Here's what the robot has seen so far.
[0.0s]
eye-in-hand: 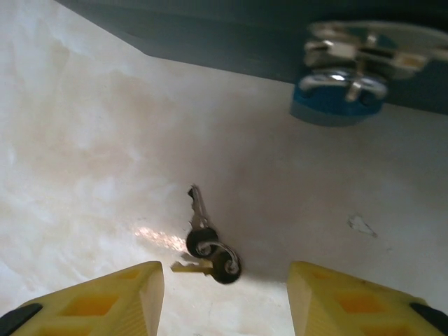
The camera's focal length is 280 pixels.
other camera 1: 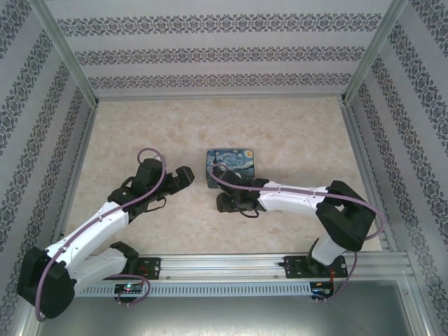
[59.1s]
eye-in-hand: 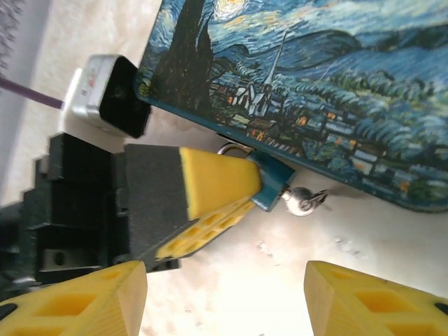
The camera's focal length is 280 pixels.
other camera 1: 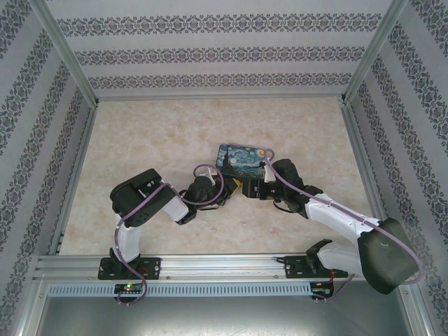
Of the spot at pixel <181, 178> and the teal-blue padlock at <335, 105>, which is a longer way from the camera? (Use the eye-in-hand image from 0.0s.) The spot at pixel <181, 178>
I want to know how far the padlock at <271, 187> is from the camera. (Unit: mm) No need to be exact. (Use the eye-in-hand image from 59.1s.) About 131 mm
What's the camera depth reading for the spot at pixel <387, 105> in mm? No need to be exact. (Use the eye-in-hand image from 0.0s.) About 97 mm
